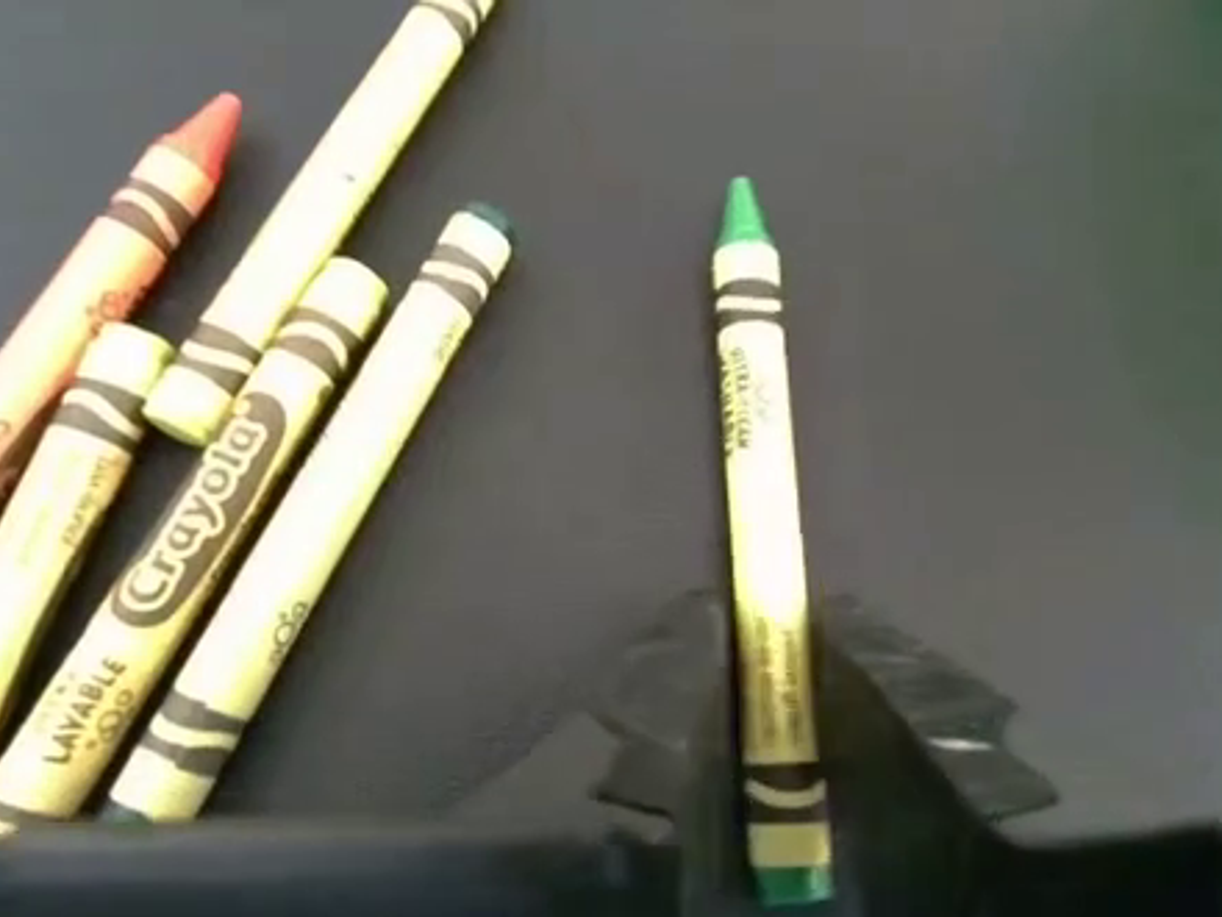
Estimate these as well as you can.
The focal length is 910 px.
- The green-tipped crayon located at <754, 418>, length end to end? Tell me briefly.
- Probably 9.4 centimeters.
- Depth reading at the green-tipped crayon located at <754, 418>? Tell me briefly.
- That's 11.5 centimeters.
